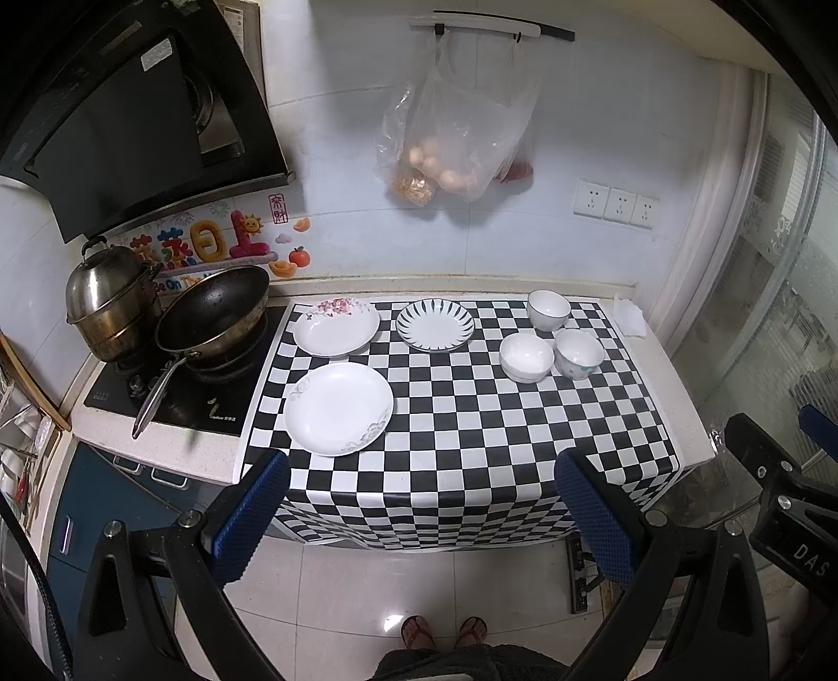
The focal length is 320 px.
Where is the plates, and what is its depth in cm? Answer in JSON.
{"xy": [338, 409], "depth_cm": 59.1}
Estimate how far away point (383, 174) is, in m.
0.598
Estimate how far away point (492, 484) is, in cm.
48.6
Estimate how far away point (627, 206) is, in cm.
64.1
